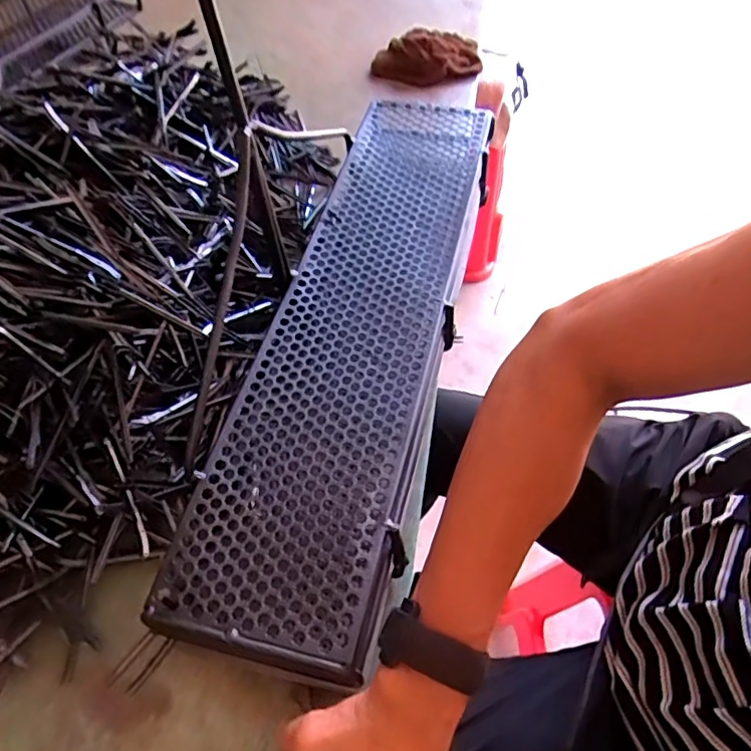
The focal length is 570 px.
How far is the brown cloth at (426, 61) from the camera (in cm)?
82.9
